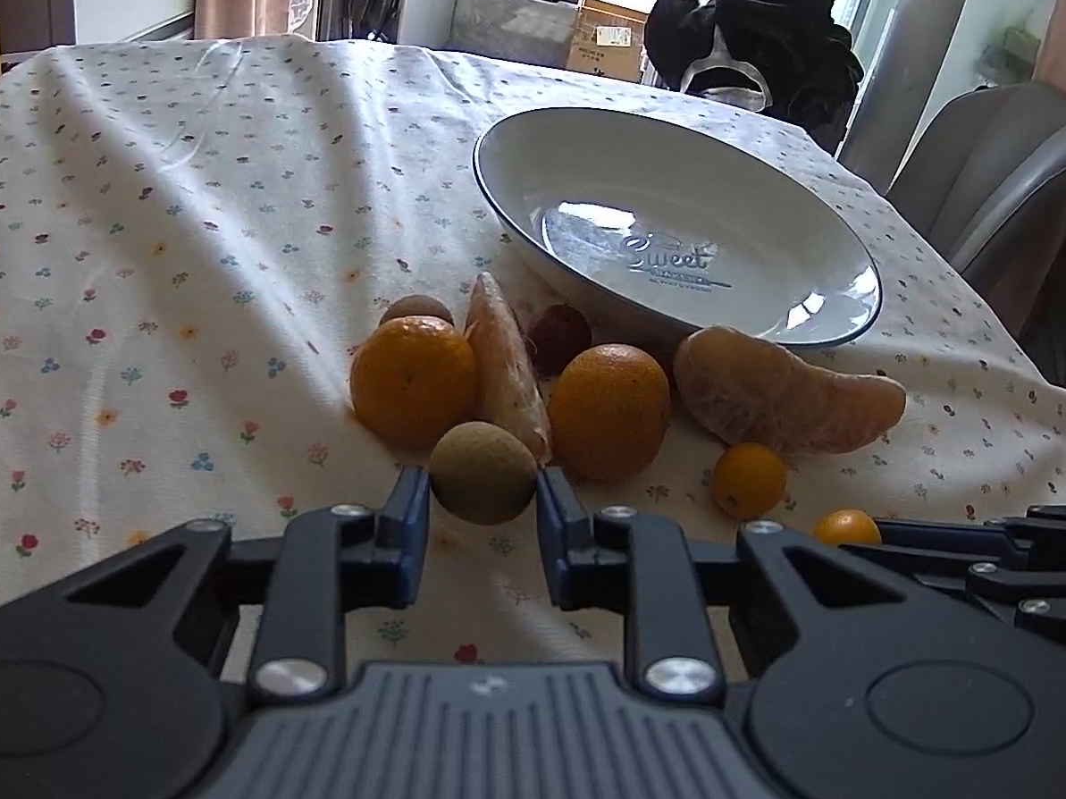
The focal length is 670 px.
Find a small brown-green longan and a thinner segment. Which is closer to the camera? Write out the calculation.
Small brown-green longan: pixel (482, 472), depth ≈ 13.5 cm
Thinner segment: pixel (508, 363), depth ≈ 19.2 cm
Depths: 13.5 < 19.2
Closer to the camera: small brown-green longan
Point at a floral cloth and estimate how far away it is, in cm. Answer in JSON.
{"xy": [92, 264], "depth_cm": 24.1}
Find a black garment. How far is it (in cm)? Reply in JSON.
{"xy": [762, 31], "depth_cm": 108.8}
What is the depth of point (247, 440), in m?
0.194
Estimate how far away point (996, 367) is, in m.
0.299
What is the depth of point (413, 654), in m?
0.153
